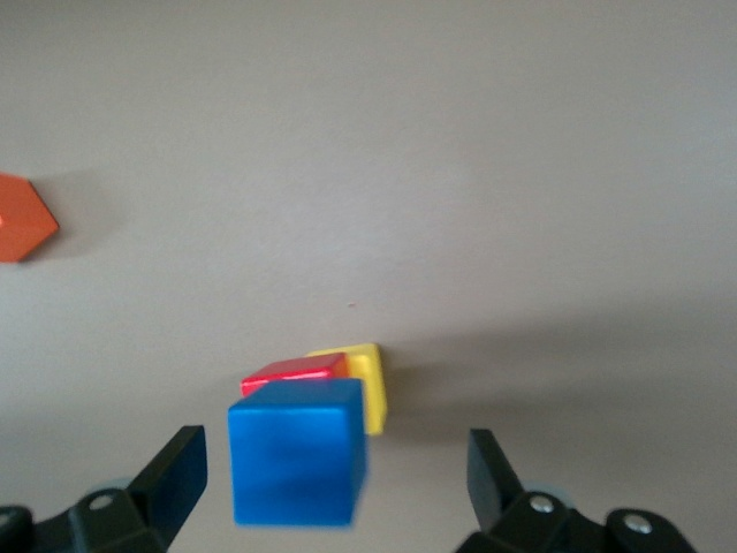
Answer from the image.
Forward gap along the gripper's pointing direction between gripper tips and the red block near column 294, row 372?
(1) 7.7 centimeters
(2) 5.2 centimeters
(1)
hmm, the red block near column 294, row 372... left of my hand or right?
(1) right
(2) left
(2)
